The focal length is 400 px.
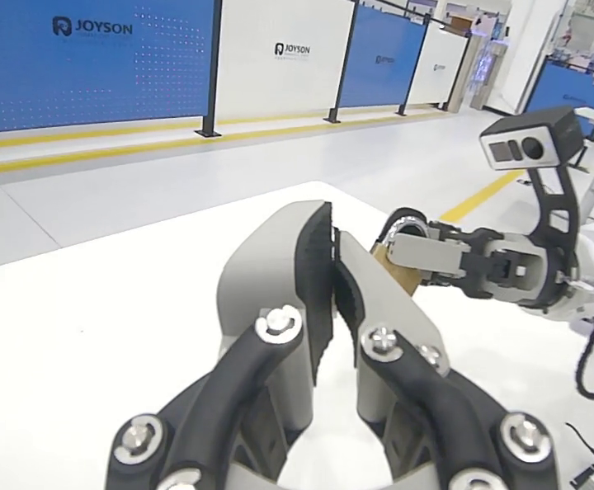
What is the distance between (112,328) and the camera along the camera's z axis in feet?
1.452

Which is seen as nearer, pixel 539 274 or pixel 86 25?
pixel 539 274

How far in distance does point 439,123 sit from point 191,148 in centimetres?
324.0

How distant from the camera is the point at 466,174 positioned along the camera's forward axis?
3.233 metres

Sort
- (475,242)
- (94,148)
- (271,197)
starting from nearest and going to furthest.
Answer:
(475,242) < (271,197) < (94,148)

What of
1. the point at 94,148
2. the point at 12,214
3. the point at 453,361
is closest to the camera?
the point at 453,361

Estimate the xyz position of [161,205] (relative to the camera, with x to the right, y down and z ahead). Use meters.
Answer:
(-0.620, -0.181, 1.892)

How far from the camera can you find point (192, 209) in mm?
1921

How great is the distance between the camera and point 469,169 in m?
3.367

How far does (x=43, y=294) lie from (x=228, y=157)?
83.61 inches

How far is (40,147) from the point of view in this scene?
2.125 meters

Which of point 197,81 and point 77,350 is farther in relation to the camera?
point 197,81

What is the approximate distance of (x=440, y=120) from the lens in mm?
4726

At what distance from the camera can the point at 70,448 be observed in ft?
1.086

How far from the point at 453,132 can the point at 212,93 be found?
2.922 meters

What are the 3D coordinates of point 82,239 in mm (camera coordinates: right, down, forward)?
(-813, -21, 1585)

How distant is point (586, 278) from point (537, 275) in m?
0.059

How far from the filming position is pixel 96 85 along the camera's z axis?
2.168 meters

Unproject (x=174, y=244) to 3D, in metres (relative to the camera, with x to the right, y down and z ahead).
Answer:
(-0.174, -0.001, 0.586)

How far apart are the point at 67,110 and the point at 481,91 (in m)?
5.736

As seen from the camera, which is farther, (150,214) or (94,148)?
(94,148)

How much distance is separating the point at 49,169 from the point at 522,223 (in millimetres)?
2863

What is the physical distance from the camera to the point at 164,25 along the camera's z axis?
7.427 ft
